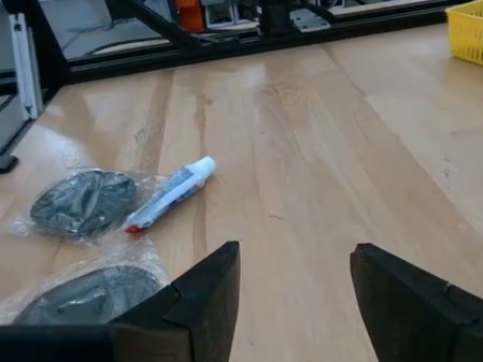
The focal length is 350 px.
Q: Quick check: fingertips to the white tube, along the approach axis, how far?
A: 179 mm
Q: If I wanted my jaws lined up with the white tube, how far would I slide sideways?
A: 72 mm to the left
